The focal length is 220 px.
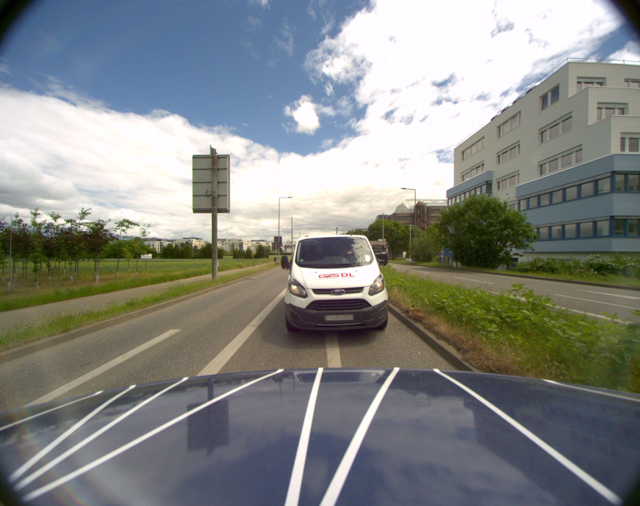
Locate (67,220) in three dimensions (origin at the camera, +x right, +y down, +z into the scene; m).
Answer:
(-21.18, -2.90, 18.72)

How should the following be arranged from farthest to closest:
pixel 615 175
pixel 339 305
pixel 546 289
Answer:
pixel 615 175
pixel 546 289
pixel 339 305

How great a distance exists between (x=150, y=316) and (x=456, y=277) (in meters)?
15.6

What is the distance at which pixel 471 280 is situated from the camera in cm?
1257

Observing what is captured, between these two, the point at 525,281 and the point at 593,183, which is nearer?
the point at 525,281

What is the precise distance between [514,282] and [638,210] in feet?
59.8

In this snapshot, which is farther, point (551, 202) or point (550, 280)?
point (551, 202)

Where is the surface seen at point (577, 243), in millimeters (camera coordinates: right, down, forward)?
(23894, -1069, 20995)

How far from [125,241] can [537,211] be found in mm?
41588

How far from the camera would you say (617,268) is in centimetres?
1408

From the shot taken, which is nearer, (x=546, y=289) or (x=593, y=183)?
(x=546, y=289)

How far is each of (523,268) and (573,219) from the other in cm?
888

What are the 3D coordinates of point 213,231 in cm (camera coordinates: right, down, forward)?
(-621, -139, 1293)

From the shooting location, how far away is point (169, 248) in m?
71.0

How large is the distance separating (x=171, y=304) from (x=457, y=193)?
146 feet

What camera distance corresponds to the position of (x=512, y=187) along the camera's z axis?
28.9m

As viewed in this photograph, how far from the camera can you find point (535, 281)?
11.9 metres

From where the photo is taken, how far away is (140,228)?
19.7 m

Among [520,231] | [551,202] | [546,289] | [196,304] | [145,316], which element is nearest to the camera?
[145,316]

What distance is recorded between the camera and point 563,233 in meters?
22.3

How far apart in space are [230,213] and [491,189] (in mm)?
36328

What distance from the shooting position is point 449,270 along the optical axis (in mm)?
19392

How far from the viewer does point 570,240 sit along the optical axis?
21.5 m
